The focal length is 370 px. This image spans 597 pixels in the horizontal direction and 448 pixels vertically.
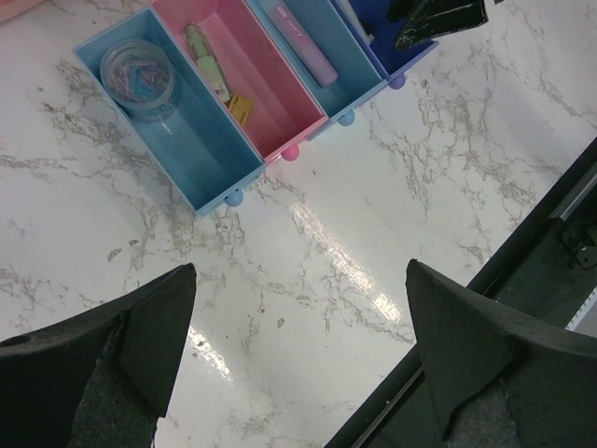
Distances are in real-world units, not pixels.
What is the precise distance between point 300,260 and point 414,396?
0.217 m

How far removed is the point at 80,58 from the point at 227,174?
15.8 cm

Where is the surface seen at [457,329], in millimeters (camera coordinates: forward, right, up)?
(99, 42, -28)

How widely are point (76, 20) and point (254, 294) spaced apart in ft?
1.072

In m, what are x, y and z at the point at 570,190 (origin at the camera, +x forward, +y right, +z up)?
(0.523, 0.385, 0.050)

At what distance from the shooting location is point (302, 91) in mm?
342

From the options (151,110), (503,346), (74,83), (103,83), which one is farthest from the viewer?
(74,83)

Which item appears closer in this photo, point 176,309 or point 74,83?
point 176,309

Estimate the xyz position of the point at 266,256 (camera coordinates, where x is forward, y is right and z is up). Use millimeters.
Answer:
(398, -41, -33)

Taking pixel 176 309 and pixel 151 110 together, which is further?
pixel 151 110

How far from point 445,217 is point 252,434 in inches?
13.31

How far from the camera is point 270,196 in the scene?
0.402 meters

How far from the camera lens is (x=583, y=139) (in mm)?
526

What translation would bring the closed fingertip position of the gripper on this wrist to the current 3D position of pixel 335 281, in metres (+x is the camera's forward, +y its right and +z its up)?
(0.269, 0.038, -0.045)

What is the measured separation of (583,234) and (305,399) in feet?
1.446

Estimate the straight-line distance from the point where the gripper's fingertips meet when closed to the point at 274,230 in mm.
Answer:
254

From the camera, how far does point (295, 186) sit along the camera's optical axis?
0.409 m

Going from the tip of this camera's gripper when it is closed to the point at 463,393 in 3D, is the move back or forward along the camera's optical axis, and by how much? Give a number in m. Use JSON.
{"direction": "back", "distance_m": 0.054}

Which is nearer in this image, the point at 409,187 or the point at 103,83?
the point at 103,83

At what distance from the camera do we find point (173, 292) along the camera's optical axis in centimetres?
12.3

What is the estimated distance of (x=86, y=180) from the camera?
35.4 cm

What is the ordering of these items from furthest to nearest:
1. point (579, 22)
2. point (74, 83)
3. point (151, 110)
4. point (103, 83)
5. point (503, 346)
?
point (579, 22), point (74, 83), point (151, 110), point (103, 83), point (503, 346)

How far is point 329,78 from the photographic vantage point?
0.401 m

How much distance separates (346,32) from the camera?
14.01 inches

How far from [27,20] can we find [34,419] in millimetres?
423

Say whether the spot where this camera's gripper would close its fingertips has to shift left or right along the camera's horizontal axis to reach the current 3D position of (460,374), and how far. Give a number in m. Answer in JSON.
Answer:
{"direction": "right", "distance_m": 0.044}

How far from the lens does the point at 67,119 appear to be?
35.1cm
